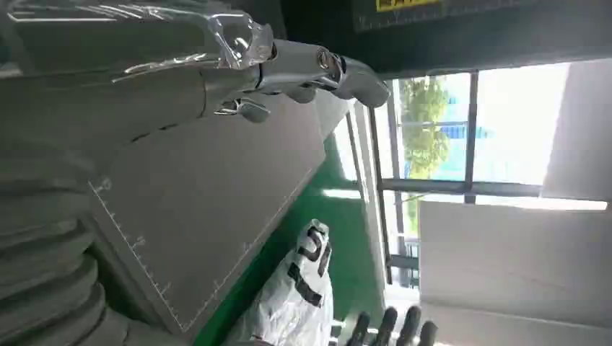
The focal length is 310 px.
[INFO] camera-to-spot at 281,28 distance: 39.1 cm
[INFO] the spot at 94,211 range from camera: 19.0 cm
